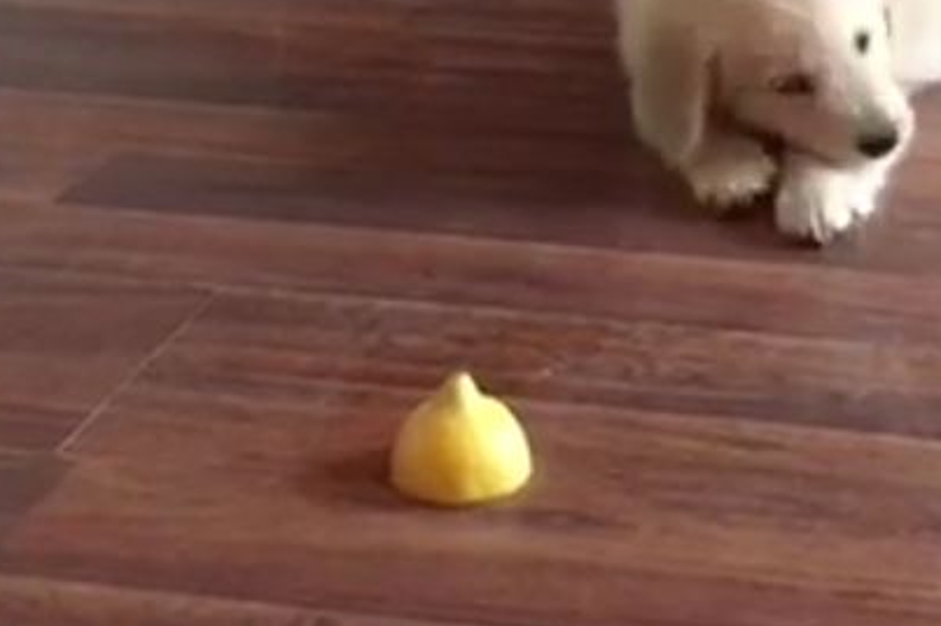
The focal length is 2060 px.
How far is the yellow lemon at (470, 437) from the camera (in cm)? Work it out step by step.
Endpoints: (389, 456), (532, 455)
Actual span ≈ 7.4 cm
Span in pixels = √((532 - 389)² + (456 - 455)²) = 143 px
Depth = focal length × actual span / span in pixels = 2060 × 7.4 / 143 = 106.6 cm
